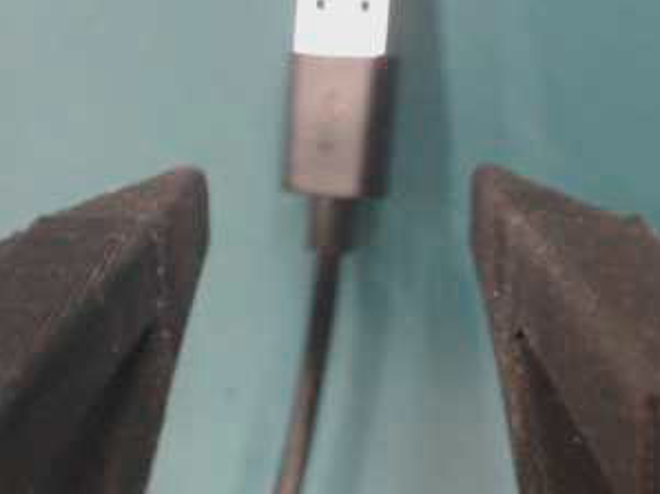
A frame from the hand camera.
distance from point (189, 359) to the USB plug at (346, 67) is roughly 47 mm
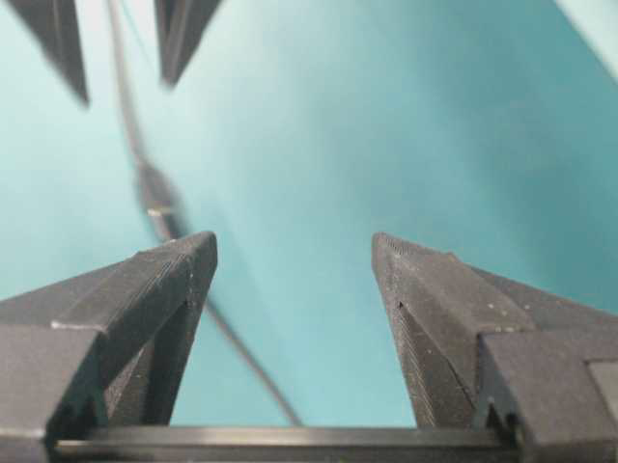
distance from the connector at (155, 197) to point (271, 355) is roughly 122 mm
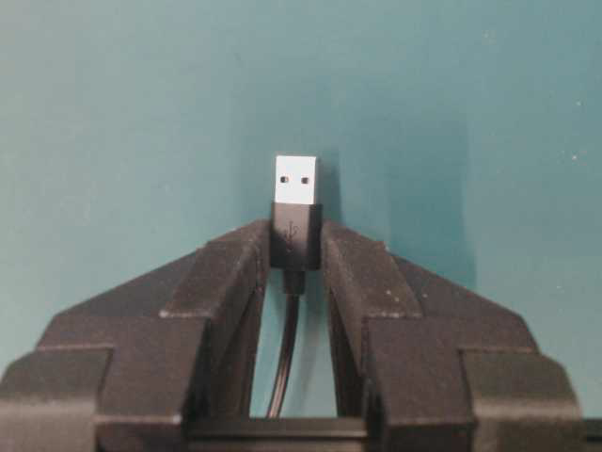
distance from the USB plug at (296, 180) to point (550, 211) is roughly 68 mm
